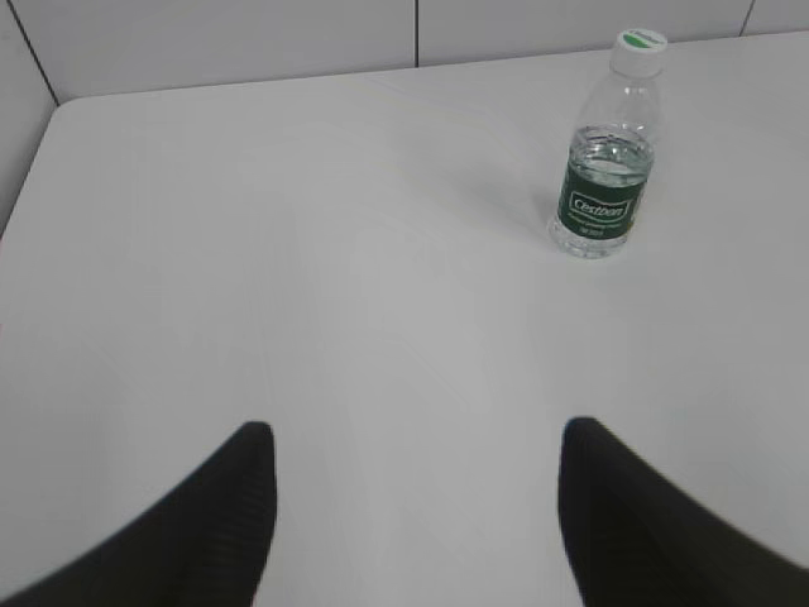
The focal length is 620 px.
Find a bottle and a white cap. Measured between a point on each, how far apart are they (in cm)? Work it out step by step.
Bottle: at (611, 157), depth ~ 44.3 cm
White cap: at (638, 49), depth ~ 41.0 cm
Offset in the image plane ~ 6.4 cm
Depth offset = 44.3 - 41.0 = 3.3 cm
Straight-line distance = sqrt(offset in the image plane**2 + depth offset**2) = sqrt(6.4**2 + 3.3**2) = 7.2 cm
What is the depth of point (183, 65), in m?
0.687
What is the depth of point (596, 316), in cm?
46.5
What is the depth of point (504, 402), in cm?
41.9
